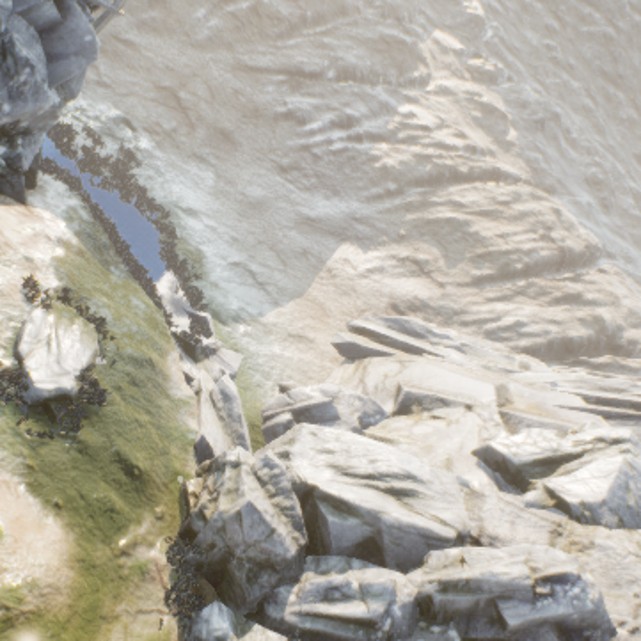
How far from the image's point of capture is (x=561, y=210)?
168ft

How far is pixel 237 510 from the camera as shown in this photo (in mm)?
13955

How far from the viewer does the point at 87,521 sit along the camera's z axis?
12.1 metres

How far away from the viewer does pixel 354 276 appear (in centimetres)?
3487

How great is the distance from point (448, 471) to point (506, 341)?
58.6ft

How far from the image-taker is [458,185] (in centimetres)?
4765

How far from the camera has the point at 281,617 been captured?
13956 millimetres

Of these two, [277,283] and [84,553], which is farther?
[277,283]

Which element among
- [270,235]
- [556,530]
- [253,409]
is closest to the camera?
[556,530]

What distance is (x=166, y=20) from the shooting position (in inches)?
1444

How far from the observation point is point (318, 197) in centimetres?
3773

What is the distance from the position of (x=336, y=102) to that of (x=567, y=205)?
1052 inches

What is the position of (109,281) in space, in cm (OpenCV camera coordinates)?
(-763, -139, 1958)

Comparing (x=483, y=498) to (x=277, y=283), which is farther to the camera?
(x=277, y=283)

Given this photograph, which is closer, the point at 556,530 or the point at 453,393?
the point at 556,530

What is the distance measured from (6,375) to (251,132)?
28522 millimetres

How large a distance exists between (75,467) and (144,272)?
37.6 ft

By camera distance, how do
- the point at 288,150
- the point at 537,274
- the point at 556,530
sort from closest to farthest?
1. the point at 556,530
2. the point at 288,150
3. the point at 537,274

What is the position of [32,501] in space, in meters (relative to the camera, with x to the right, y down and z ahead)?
(-6.02, 3.79, 11.03)

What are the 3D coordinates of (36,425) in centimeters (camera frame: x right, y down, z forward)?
(-665, 245, 1240)

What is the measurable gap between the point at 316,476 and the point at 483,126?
47771mm

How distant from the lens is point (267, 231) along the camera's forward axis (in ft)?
107

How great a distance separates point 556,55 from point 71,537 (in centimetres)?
8793
